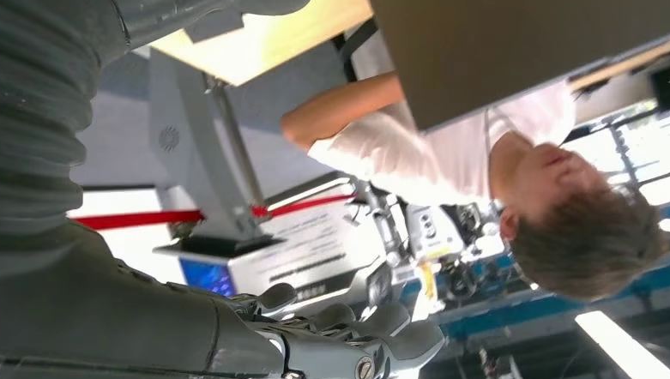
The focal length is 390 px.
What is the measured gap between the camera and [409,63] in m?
0.309

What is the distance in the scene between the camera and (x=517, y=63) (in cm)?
27.8

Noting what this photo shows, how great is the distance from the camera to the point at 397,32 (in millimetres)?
315

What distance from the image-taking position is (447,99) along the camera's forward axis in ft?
0.966

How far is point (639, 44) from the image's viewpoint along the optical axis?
0.820ft

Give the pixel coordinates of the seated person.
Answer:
(454,159)

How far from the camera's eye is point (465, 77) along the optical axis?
0.291 metres
